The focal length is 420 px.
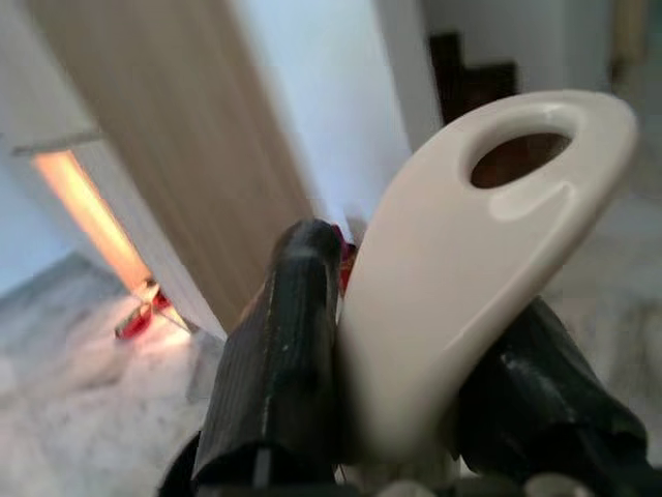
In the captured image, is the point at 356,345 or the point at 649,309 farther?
the point at 649,309

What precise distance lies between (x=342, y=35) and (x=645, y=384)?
94.7 cm

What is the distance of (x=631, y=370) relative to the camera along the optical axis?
34.34 inches

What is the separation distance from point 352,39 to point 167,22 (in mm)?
421

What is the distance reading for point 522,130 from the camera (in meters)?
0.067

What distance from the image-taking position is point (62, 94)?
0.904 metres

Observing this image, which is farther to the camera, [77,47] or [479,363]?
[77,47]

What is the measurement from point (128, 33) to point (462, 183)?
1.044 m

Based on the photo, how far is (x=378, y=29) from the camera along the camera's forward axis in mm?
825

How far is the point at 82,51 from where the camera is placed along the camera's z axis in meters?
0.854

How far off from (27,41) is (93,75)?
15.2 centimetres

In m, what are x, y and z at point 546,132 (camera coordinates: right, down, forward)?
(0.034, -0.017, 0.065)

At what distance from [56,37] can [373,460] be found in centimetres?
104.5

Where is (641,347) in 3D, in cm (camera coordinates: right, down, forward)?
(67.6, 22.9, 90.3)

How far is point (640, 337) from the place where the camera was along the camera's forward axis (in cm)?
92.2

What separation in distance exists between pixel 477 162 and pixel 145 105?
101.2 cm

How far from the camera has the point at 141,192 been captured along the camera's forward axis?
950mm

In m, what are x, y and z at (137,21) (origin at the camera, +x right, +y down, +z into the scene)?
(-0.417, -0.476, 0.900)

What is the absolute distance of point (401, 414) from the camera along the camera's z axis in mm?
58

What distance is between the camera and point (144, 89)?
92.4cm
